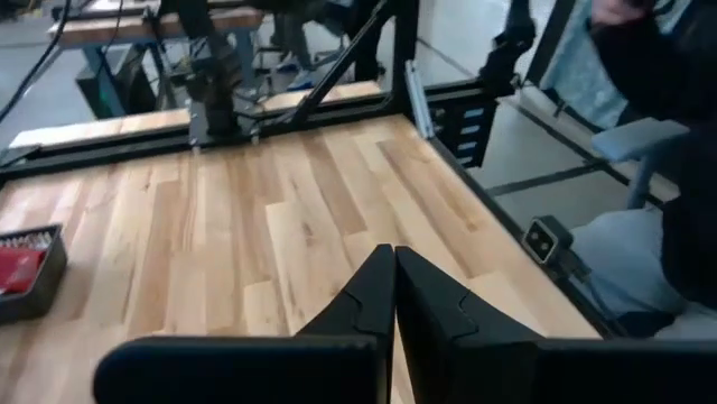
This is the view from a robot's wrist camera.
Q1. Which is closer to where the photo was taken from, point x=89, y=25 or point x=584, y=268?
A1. Point x=584, y=268.

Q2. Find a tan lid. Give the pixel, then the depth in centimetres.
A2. Not visible.

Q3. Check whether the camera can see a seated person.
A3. Yep.

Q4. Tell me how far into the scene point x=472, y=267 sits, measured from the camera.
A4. 45.9 centimetres.

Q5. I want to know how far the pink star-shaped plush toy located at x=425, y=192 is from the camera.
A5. Not visible.

